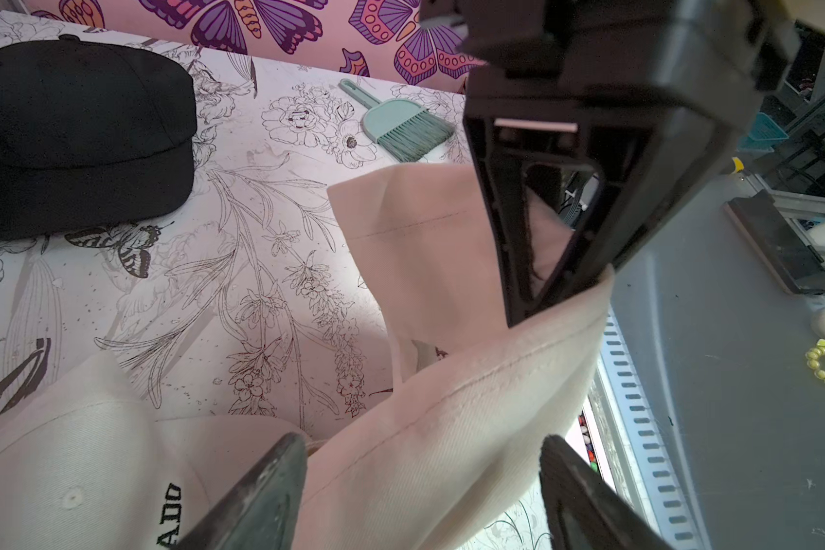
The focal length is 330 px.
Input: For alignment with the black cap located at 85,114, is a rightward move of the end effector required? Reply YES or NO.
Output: NO
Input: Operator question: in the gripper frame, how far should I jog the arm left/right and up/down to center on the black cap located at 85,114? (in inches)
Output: You'd move 13 inches left and 3 inches up.
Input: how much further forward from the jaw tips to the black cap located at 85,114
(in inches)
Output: Something like 11 inches.
